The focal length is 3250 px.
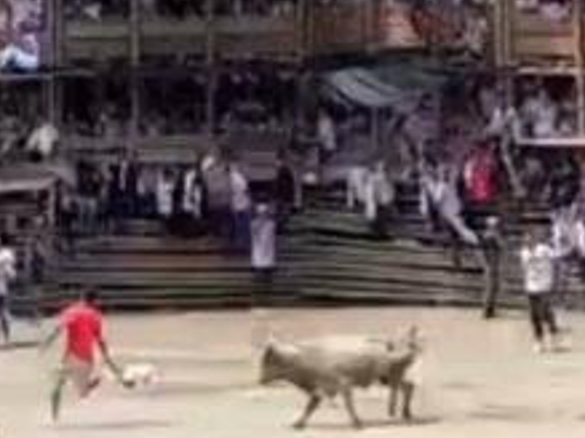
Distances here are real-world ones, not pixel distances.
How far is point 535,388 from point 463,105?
13973mm

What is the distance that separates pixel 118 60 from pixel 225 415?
16070 millimetres

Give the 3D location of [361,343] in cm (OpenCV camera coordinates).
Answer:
(73, 130, 3410)

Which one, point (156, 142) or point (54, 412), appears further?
point (156, 142)

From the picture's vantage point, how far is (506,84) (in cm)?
4978

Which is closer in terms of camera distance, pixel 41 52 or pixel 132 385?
pixel 132 385

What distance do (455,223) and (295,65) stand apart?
454 centimetres

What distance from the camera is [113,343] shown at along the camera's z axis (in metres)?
44.6

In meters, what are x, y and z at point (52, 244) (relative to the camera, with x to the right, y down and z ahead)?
(-3.65, 0.39, 49.28)

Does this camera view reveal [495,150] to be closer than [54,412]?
No

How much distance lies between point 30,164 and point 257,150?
366cm

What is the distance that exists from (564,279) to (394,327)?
3.19m

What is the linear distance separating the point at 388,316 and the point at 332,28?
5.75 metres

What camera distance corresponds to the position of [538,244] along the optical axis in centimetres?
4368

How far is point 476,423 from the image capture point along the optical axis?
34006 millimetres

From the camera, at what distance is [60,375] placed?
117 feet

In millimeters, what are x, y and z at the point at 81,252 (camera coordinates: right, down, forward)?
(-3231, 512, 49731)

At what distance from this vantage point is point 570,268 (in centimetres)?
4757

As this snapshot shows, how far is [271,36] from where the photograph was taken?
168 feet

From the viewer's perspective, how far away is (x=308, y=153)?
167 ft

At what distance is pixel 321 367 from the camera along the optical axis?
33560 mm
